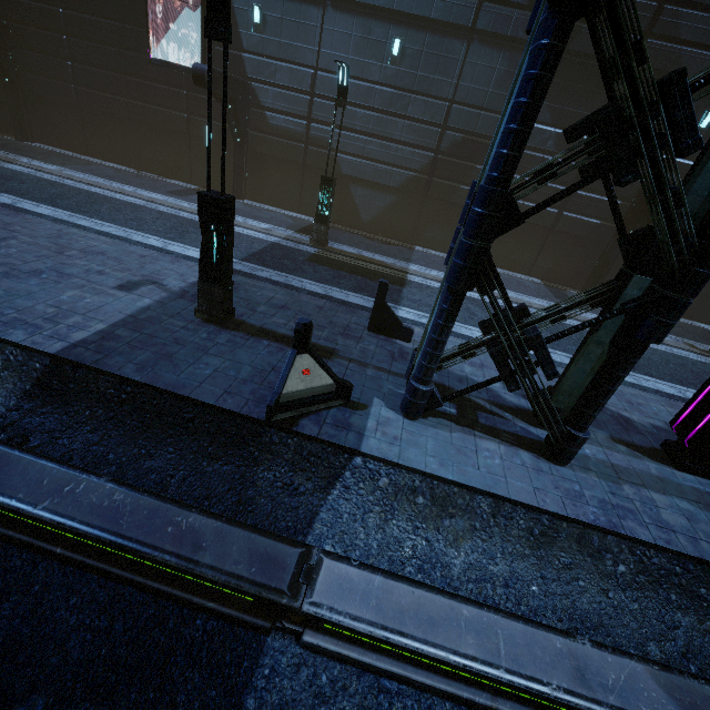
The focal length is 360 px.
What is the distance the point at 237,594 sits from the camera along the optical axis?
3807mm

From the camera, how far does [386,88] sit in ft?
49.3

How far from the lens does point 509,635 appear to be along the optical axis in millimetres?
3904

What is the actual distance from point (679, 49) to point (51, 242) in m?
21.3

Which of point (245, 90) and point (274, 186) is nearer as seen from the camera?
point (245, 90)

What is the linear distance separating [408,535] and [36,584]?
4484 millimetres

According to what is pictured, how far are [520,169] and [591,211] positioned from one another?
3.66 meters

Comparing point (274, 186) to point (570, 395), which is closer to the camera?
point (570, 395)

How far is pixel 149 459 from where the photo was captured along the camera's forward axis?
529cm

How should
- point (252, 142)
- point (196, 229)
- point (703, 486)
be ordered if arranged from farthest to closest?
point (252, 142), point (196, 229), point (703, 486)

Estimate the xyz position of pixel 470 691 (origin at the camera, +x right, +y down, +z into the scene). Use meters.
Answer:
(1.25, 3.64, 3.83)

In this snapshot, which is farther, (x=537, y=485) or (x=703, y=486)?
(x=703, y=486)

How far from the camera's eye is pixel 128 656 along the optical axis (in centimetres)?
364

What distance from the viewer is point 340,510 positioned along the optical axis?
16.9ft

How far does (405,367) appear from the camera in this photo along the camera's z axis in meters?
7.55

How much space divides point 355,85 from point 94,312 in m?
14.4

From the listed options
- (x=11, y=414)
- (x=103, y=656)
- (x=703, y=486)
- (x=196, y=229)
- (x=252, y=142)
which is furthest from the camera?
(x=252, y=142)

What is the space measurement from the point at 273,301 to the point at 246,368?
9.96ft

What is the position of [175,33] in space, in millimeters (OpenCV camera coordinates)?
(-8040, -14411, 15930)

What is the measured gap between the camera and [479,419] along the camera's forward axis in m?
6.54

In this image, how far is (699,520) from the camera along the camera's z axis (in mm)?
5535

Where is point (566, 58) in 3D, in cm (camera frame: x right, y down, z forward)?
(809, -1136, 1359)

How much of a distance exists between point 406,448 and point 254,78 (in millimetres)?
17964
